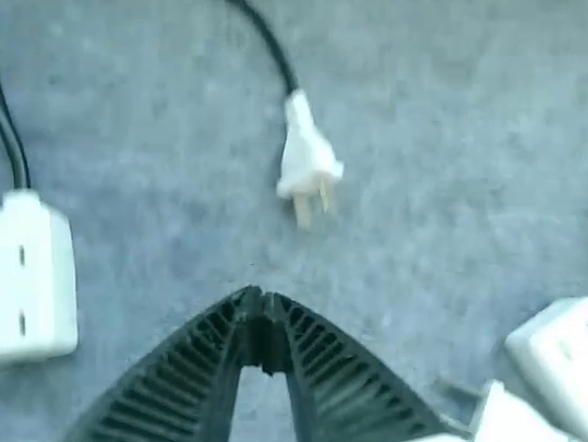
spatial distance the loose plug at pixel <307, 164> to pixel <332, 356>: 11.4 cm.
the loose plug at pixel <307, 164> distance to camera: 20.5 cm.
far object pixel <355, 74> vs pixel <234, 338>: Pixel <355, 74>.
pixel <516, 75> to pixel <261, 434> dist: 19.8 cm.
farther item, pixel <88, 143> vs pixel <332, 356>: Pixel <88, 143>.
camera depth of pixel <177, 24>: 23.4 cm.
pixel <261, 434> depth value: 18.2 cm.
